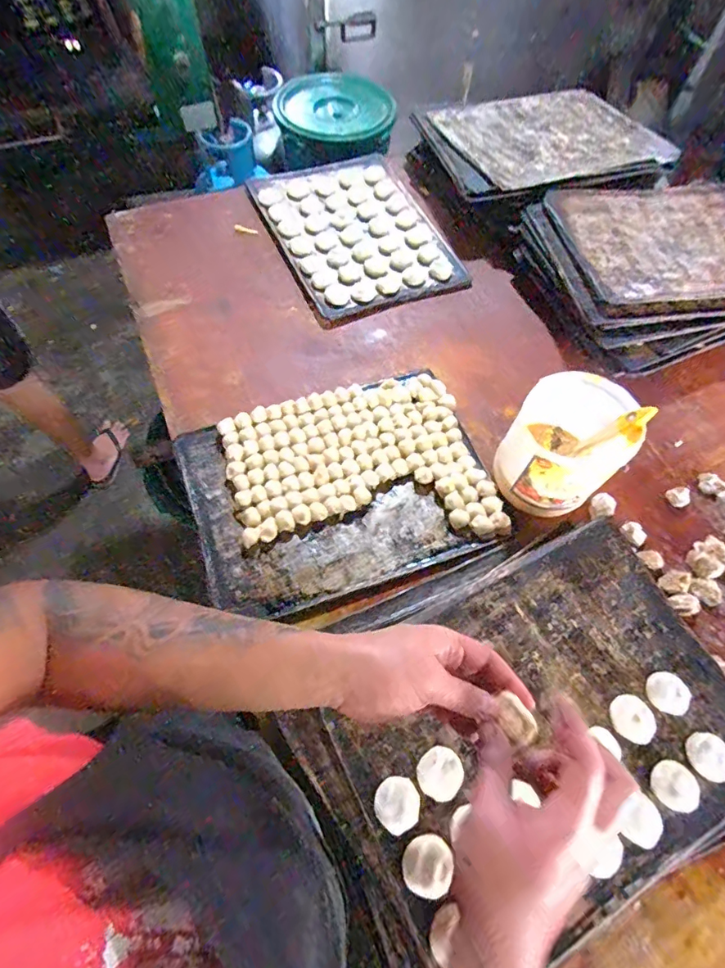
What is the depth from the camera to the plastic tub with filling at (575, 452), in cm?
65.2
